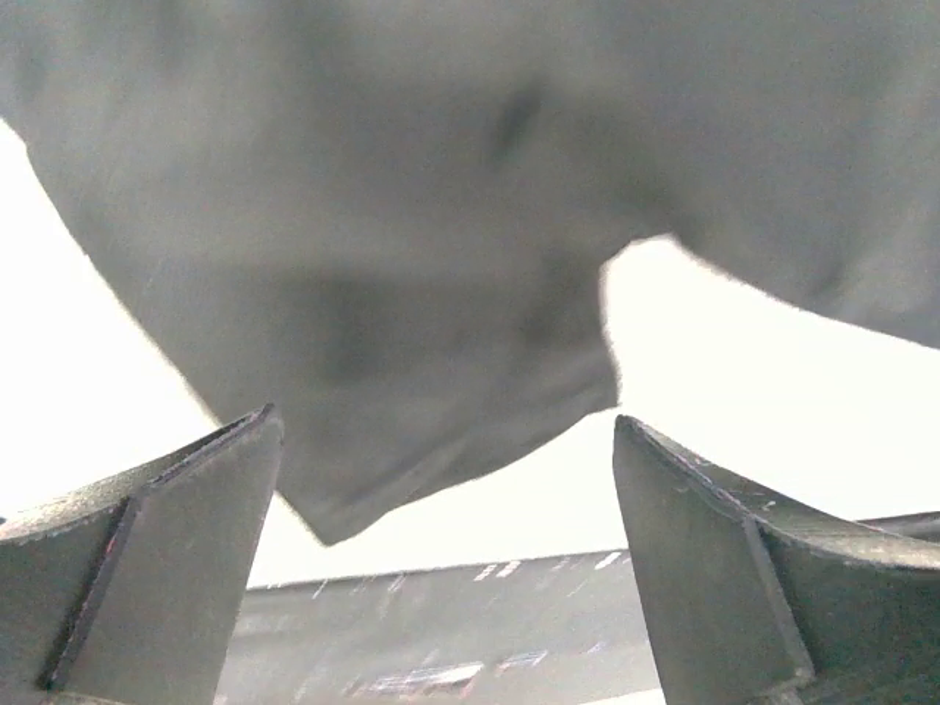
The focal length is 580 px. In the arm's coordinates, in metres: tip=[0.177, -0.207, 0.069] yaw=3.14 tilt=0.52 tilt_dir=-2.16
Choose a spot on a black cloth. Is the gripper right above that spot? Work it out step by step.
Black cloth: pixel (357, 206)
Spot straight below the gripper: (400, 335)
Gap right in the picture ≈ -0.011 m
Gap up in the picture ≈ 0.045 m
Picture right, in the arm's axes = (cos(yaw), sin(yaw)) = (cos(3.14), sin(3.14)) = (-1.000, 0.002)
Picture up, in the arm's axes = (-sin(yaw), cos(yaw)) = (-0.002, -1.000)
Move = gap right × picture right + gap up × picture up = -0.011 × (-1.000, 0.002) + 0.045 × (-0.002, -1.000) = (0.011, -0.045) m
Target = tip + move = (0.177, -0.207) + (0.011, -0.045) = (0.188, -0.252) m
Distance to move = √(0.011² + (-0.045)²) = 0.046 m
Lined up (within 0.02 m)? 0.046 ≥ 0.02, so no
